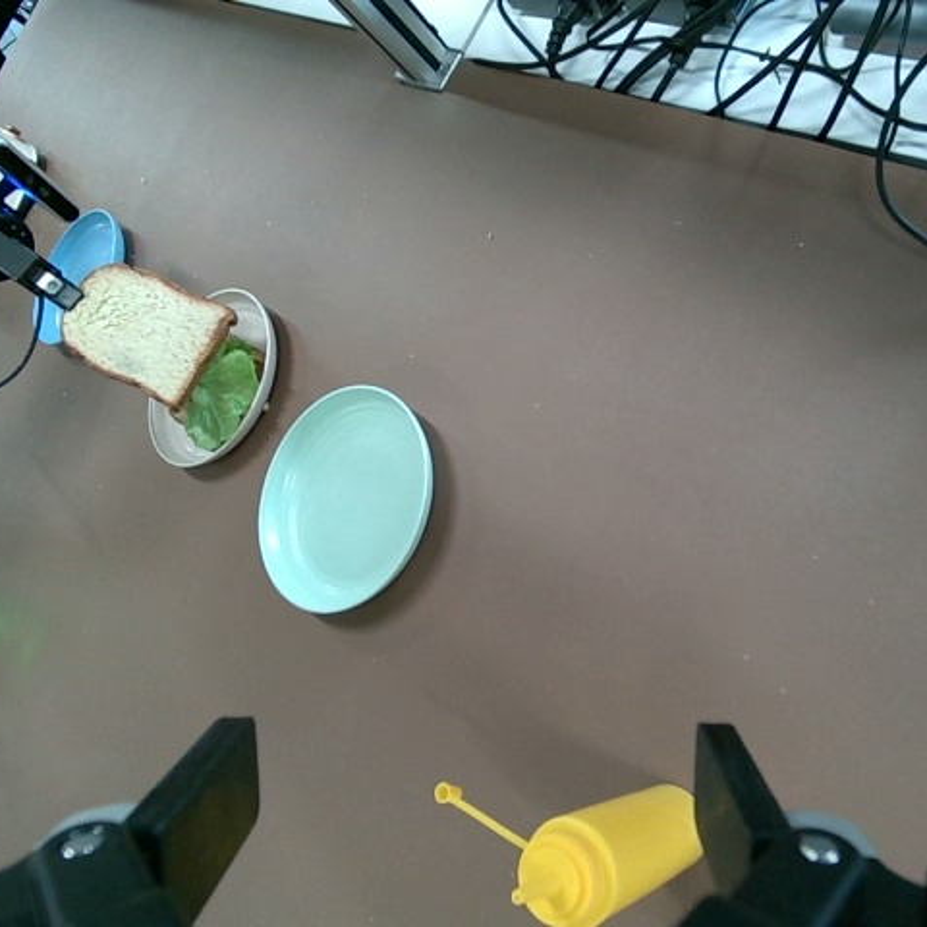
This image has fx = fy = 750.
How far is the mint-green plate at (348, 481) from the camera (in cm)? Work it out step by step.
Real span ≈ 20.0 cm
Edges: (317, 613), (374, 386)
Span in the image = √((374 − 317)² + (613 − 386)²) = 234 px
Depth = focal length × real span / span in the image = 750 × 20.0 / 234 = 64.1 cm
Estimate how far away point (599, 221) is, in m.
0.60
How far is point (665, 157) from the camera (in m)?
0.58
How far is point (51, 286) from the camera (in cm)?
69.3
